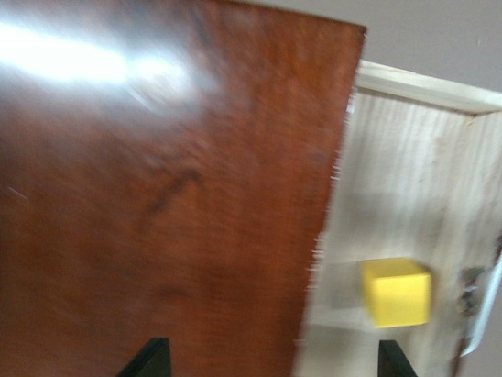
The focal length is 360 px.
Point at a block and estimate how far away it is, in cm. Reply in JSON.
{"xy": [396, 283], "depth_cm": 31.3}
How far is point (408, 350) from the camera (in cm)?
37.6
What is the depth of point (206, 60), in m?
0.231
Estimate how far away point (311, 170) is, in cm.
24.7
